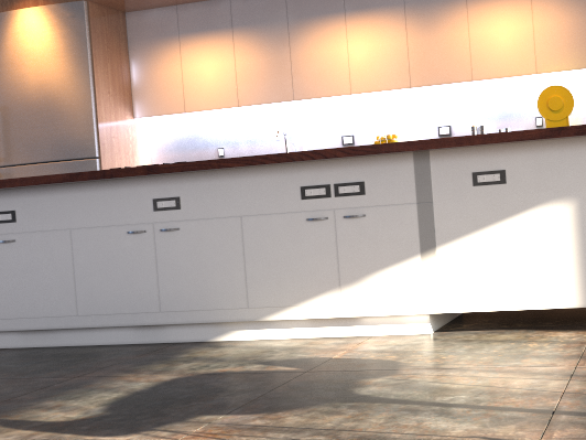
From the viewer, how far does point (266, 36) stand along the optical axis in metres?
7.92

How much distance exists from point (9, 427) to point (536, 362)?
1.97 m

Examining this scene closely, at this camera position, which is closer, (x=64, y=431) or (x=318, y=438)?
(x=318, y=438)

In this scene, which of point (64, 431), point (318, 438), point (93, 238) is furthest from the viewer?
point (93, 238)

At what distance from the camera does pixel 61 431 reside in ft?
10.8

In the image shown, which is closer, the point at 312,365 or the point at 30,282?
the point at 312,365

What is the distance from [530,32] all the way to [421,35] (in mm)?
836

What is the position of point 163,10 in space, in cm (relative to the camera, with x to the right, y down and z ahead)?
(-107, -175, 825)

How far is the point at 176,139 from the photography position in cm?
852

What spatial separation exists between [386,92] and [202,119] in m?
1.70

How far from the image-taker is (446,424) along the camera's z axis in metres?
2.90

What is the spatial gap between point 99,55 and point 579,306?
482 centimetres

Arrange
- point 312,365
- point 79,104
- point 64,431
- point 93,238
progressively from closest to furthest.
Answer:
point 64,431, point 312,365, point 93,238, point 79,104

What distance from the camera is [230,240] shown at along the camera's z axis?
517cm

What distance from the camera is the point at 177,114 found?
27.1ft

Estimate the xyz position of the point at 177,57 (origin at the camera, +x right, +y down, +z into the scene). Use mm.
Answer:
(-952, -1348, 8219)

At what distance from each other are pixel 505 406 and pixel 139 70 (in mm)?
5944

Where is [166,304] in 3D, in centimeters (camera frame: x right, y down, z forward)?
(-67, 46, 533)

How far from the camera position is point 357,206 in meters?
4.91

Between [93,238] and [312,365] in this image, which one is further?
[93,238]

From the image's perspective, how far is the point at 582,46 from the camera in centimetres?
701

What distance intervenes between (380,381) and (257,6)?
4889mm

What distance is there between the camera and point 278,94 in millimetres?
7903
